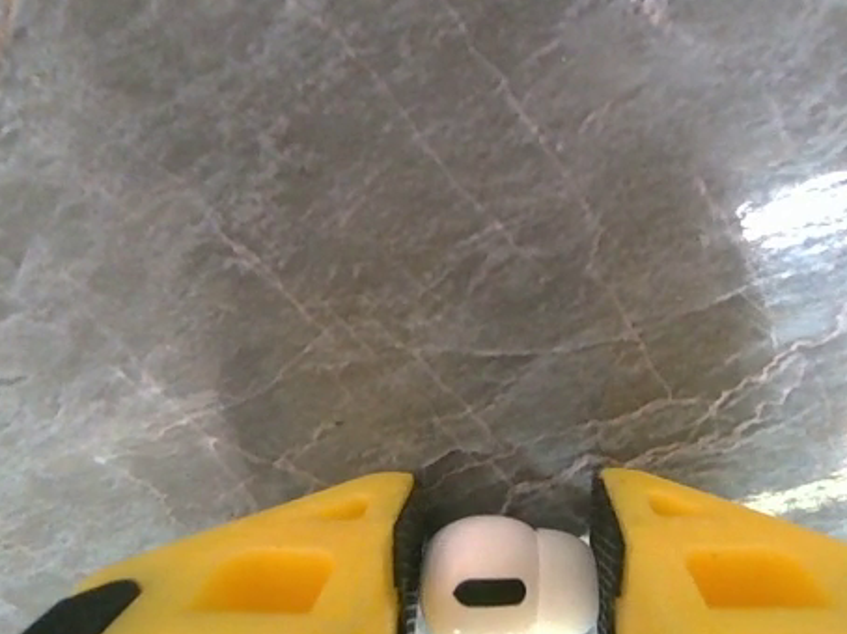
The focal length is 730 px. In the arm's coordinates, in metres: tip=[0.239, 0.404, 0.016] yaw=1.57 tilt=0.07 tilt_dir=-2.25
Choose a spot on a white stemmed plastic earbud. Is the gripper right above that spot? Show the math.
White stemmed plastic earbud: at (506, 586)
Spot straight below the gripper: (510, 501)
Offset right in the picture: about -0.001 m
Offset up in the picture: about -0.007 m
Picture right, in the arm's axes = (cos(yaw), sin(yaw)) = (cos(1.57), sin(1.57)) = (0.001, 1.000)
Picture up, in the arm's axes = (-sin(yaw), cos(yaw)) = (-1.000, 0.001)
Move = offset right * picture right + offset up * picture up = -0.001 * (0.001, 1.000) + (-0.007) * (-1.000, 0.001) = (0.007, -0.001) m
Target = tip + move = (0.239, 0.404) + (0.007, -0.001) = (0.246, 0.403) m
Length of the move = sqrt(0.007^2 + (-0.001)^2) = 0.007 m
Lined up (within 0.02 m)? 0.007 < 0.02, so yes
